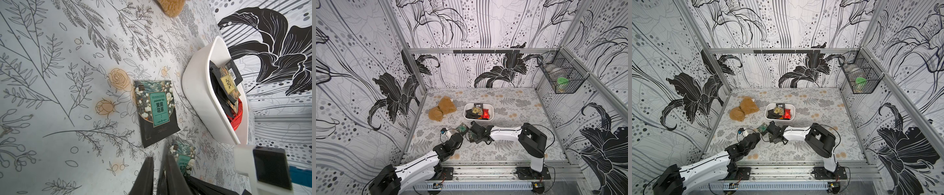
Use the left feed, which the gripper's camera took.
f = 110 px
[INFO] gripper lateral delta to the white storage box at (199, 94): 77 millimetres right
[INFO] fingers to the white storage box at (199, 94) forward along the gripper's pointing direction: 123 millimetres
